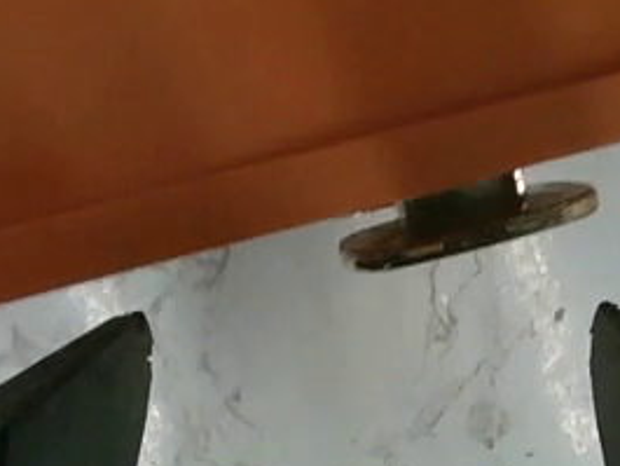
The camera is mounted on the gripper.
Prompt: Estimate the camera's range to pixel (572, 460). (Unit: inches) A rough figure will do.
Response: I'd estimate 10 inches.

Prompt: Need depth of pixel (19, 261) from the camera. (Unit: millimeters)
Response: Estimated at 101 millimeters.

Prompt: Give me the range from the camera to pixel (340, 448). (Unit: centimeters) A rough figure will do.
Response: Its depth is about 26 centimeters.

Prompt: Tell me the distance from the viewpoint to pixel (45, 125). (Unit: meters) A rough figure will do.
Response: Maybe 0.10 meters.

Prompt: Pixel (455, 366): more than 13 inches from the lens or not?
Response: No

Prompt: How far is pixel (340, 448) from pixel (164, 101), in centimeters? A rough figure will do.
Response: approx 18 centimeters

